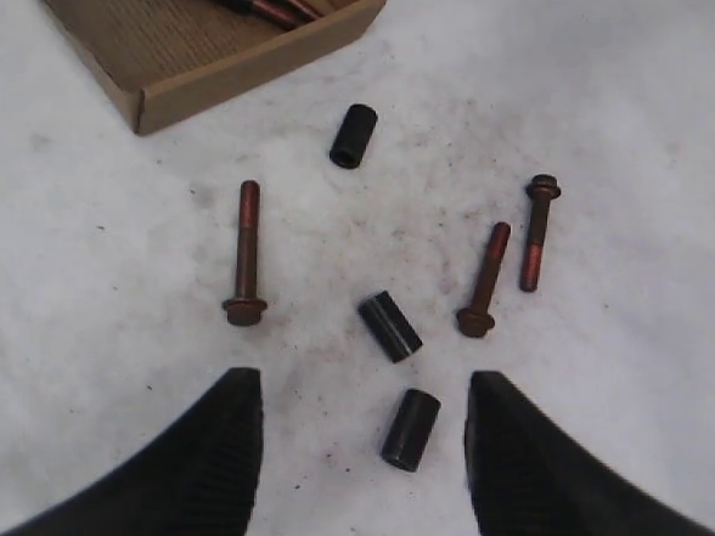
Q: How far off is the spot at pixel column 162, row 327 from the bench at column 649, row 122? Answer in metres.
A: 0.356
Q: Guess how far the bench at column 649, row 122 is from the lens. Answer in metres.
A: 0.424
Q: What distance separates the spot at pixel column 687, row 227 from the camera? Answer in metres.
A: 0.402
